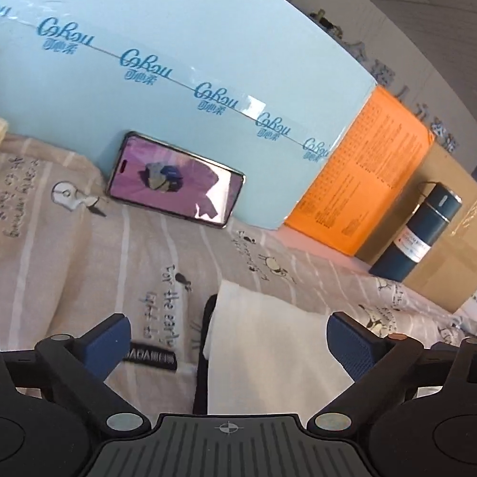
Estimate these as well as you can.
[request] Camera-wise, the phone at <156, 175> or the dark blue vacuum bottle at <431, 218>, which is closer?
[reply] the phone
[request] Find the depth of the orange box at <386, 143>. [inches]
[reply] 21.8 in
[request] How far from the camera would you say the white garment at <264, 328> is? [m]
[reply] 0.264 m
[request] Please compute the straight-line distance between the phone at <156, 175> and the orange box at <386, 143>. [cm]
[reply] 39.8 cm
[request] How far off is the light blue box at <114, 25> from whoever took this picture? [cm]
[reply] 27.7 cm
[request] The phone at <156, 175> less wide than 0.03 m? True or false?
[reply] false
